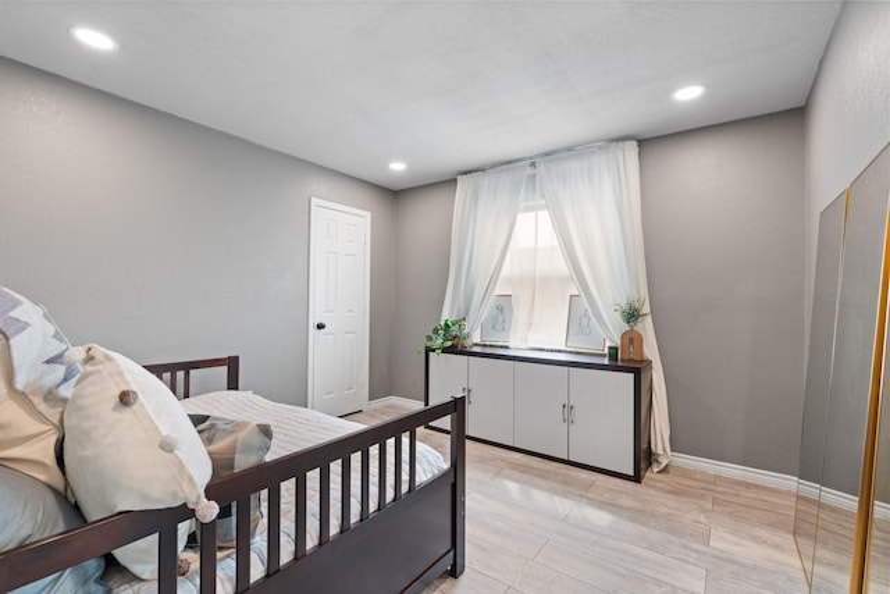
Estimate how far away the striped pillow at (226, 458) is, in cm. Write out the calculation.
Endpoints: (203, 414), (232, 546)
True size ≈ 38.5 cm
Size in pixels = √((232 - 203)² + (546 - 414)²) = 135 px
Focal length ≈ 400 px
Distance = focal length · true size / size in pixels = 400 · 38.5 / 135 = 114.1 cm
